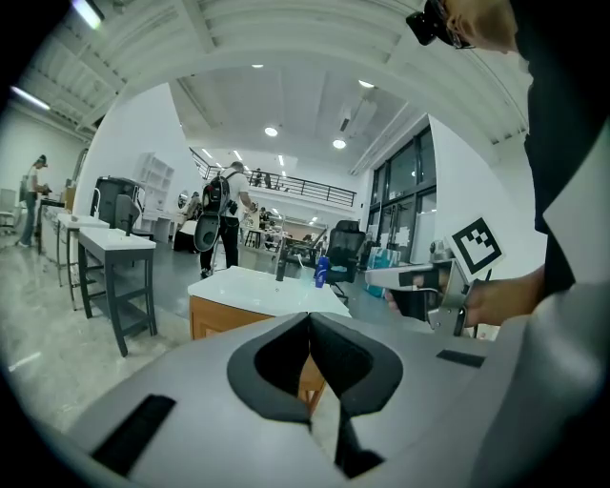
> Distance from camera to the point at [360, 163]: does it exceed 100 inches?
yep
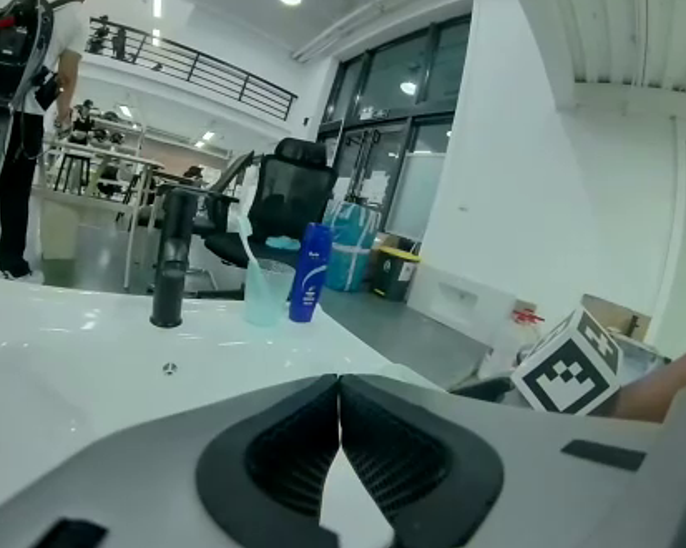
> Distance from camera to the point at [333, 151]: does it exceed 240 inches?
nope
